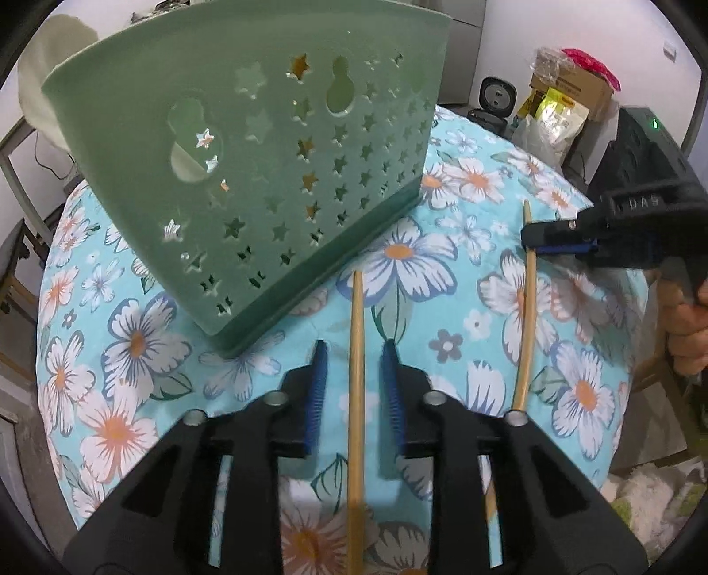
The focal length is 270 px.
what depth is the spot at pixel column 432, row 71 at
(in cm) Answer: It's about 11.6 cm away.
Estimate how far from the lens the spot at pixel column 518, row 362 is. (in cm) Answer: Depth: 12.3 cm.
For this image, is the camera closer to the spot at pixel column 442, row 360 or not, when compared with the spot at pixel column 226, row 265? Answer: nope
